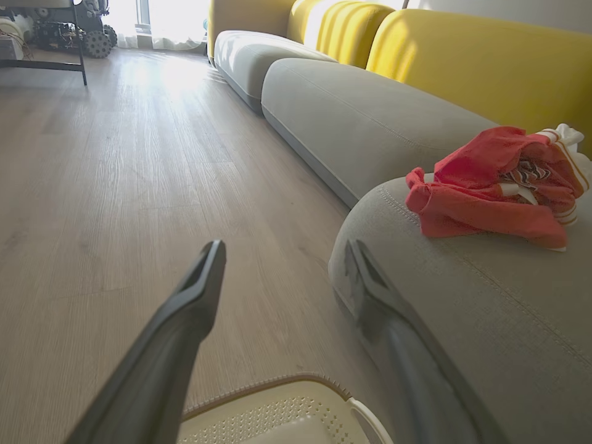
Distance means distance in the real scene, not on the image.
For the log: distance between the spot at pixel (582, 100) and the spot at pixel (357, 96)? Roughly is fine. Use a full sentence.
=> The straight-line distance between the spot at pixel (582, 100) and the spot at pixel (357, 96) is 68 centimetres.
For the log: distance between the spot at pixel (147, 44) and the spot at pixel (2, 258)? Roughly is fine. Use a full sentence.
=> The straight-line distance between the spot at pixel (147, 44) and the spot at pixel (2, 258) is 341 centimetres.
For the log: distance between the spot at pixel (325, 284) and the spot at pixel (579, 336)? Roughly is fine. Use a full sentence.
=> The straight-line distance between the spot at pixel (325, 284) and the spot at pixel (579, 336) is 52 centimetres.
Would the spot at pixel (325, 284) be more than 100 centimetres from the camera in this shot?
=> no
What depth would a depth sensor at the camera report for the spot at pixel (2, 258)? Roughly is fine. Use a full sentence.
=> From the viewpoint of this photo, the spot at pixel (2, 258) is 68 centimetres away.
What's the camera's distance to the spot at pixel (582, 100)? Roughly is fine. Use a full sentence.
=> The range from the camera to the spot at pixel (582, 100) is 88 centimetres.
Please tell me the depth of the spot at pixel (357, 96) as seen from the camera. Roughly is fine. Tell me briefly.
=> The spot at pixel (357, 96) sits 101 centimetres from the camera.
